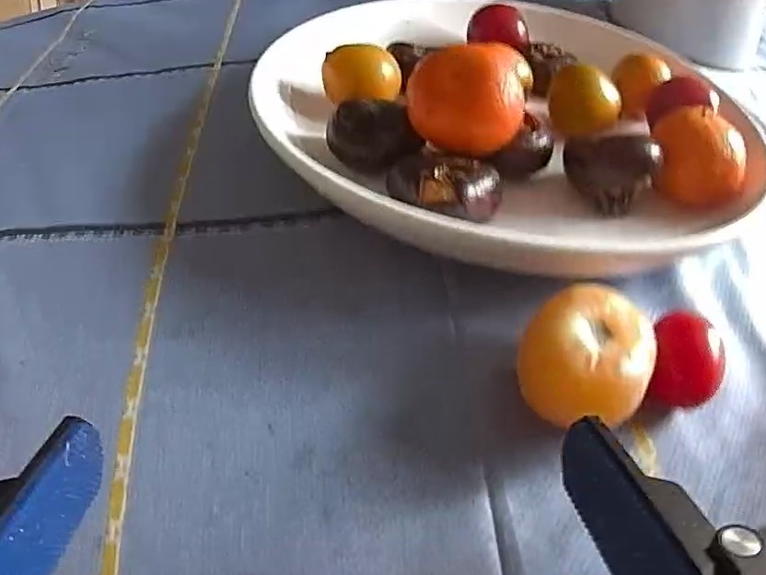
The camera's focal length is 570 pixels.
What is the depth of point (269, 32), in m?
0.39
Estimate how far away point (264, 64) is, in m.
0.26
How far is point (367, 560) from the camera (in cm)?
13.3
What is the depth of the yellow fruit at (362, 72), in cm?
27.0
